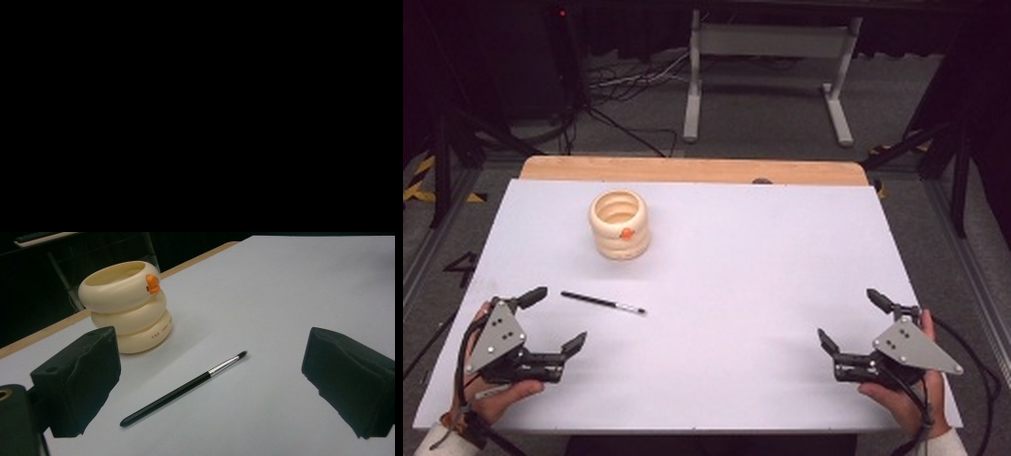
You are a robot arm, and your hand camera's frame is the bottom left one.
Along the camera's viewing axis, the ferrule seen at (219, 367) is 22.8 cm out.
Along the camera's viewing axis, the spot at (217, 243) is 151.5 cm out.
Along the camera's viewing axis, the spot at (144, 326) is 25.7 cm out.
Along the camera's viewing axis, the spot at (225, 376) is 22.2 cm out.
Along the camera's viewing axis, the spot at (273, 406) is 18.5 cm out.
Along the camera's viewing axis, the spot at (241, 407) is 18.9 cm out.
